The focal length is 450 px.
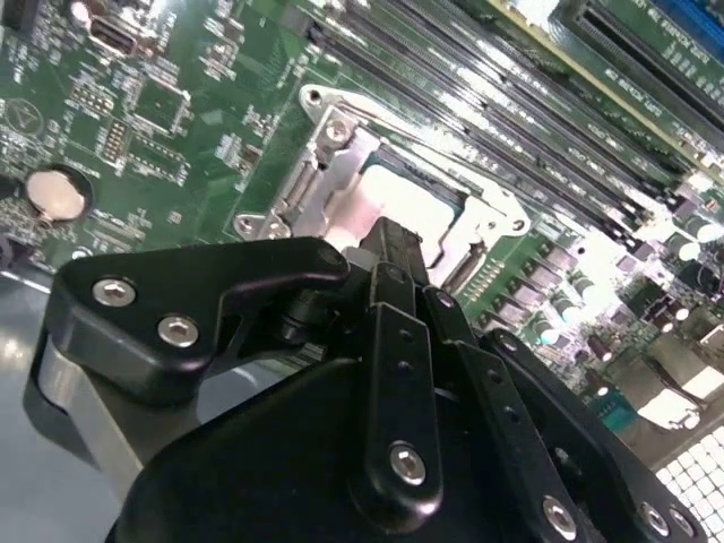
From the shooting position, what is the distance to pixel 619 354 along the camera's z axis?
8.67 inches

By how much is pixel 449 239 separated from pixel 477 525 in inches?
4.94

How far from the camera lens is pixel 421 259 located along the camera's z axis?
0.144 m

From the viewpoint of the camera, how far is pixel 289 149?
16.7 cm

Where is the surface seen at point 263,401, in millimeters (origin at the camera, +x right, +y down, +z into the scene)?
(-16, 21, 71)

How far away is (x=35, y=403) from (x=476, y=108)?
0.498 feet

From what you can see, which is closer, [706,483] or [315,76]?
[315,76]

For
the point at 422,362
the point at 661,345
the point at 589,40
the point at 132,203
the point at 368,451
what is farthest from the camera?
the point at 661,345

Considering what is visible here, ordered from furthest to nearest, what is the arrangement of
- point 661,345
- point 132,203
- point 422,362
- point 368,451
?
point 661,345, point 132,203, point 422,362, point 368,451

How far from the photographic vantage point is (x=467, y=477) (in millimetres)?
74

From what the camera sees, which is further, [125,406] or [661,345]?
[661,345]

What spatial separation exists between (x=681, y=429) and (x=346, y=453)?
20.8 cm

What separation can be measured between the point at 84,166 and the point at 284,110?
80 millimetres

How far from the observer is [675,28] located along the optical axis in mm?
151

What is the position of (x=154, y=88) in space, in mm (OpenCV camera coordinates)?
(-72, -63, 156)

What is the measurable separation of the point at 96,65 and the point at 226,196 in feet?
0.200

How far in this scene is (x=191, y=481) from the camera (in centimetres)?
5.5

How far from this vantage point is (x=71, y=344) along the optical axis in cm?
6.7

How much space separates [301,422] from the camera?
7.0 centimetres

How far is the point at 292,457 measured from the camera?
6.4cm

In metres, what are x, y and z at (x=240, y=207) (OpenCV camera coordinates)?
(-0.048, -0.024, 0.178)

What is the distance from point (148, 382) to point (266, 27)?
127 mm

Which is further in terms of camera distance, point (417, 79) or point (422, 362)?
point (417, 79)
